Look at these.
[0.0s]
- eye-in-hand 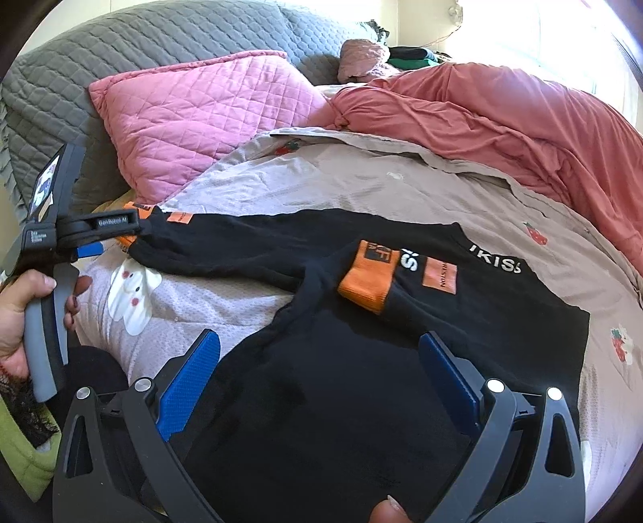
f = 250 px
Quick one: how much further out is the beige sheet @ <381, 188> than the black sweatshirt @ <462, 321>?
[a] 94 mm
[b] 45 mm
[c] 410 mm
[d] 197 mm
[d] 197 mm
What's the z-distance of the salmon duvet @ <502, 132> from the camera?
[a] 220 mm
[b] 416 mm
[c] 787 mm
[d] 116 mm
[b] 416 mm
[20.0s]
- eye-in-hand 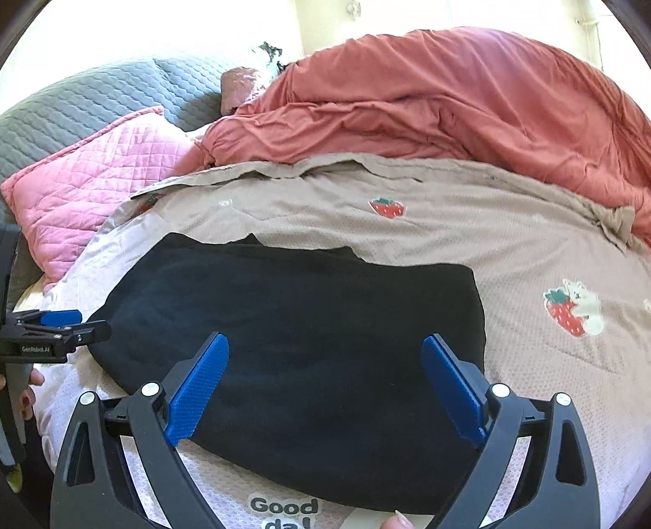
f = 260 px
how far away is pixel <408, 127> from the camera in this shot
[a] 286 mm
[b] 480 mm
[b] 480 mm
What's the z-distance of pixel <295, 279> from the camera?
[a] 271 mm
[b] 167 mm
[a] 271 mm
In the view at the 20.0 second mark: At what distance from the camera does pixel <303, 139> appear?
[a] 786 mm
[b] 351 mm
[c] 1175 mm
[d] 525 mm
[d] 525 mm
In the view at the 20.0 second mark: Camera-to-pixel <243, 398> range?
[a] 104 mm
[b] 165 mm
[b] 165 mm
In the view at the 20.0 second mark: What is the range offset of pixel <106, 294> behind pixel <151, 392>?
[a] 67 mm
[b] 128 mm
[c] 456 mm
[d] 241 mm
[d] 241 mm
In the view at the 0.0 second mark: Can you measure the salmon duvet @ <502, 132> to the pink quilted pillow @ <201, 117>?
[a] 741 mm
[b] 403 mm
[a] 741 mm
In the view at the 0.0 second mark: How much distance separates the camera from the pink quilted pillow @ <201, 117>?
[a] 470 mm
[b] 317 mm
[a] 470 mm
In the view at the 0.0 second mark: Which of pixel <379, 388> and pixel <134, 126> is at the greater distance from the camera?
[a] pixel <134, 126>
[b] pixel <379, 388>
[a] pixel <134, 126>
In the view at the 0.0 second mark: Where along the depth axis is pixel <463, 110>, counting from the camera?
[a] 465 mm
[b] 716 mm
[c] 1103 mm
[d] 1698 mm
[a] 465 mm
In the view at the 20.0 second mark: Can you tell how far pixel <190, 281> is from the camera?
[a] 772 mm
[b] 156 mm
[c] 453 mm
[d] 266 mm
[d] 266 mm
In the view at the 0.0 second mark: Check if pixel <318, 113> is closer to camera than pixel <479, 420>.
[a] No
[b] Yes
[a] No
